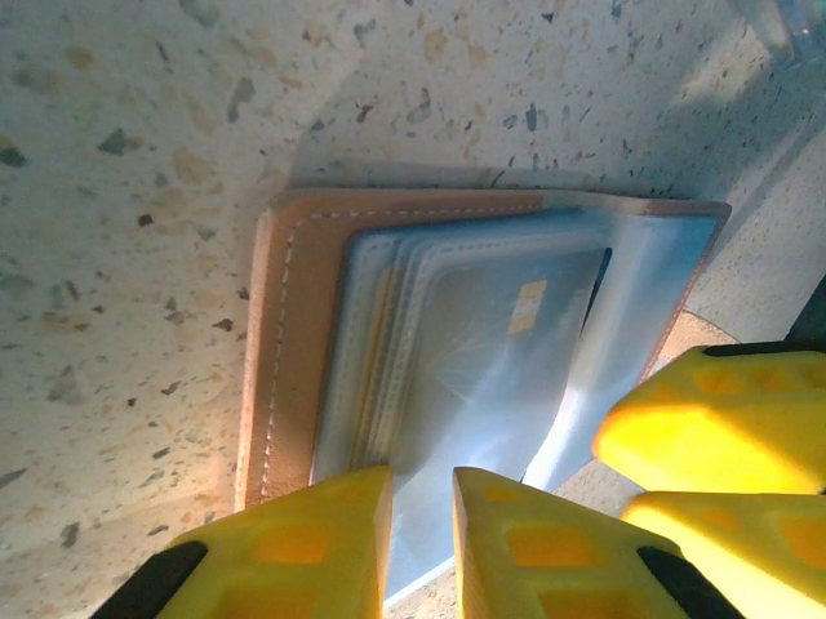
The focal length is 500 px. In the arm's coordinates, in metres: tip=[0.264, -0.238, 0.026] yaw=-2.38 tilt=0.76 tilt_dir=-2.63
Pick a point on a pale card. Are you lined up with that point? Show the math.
Pale card: pixel (503, 348)
Going straight down, the gripper lands at: (403, 477)
Error right in the image ≈ 0.027 m
Error up in the image ≈ 0.017 m
Image right, in the arm's axes = (cos(yaw), sin(yaw)) = (cos(-2.38), sin(-2.38)) = (-0.724, -0.690)
Image up, in the arm's axes = (-sin(yaw), cos(yaw)) = (0.690, -0.724)
Move = error right × image right + error up × image up = 0.027 × (-0.724, -0.690) + 0.017 × (0.690, -0.724) = (-0.008, -0.031) m
Target = tip + move = (0.264, -0.238) + (-0.008, -0.031) = (0.256, -0.269) m
Length of the move = √((-0.008)² + (-0.031)²) = 0.032 m
Lined up (within 0.02 m)? 0.032 ≥ 0.02, so no
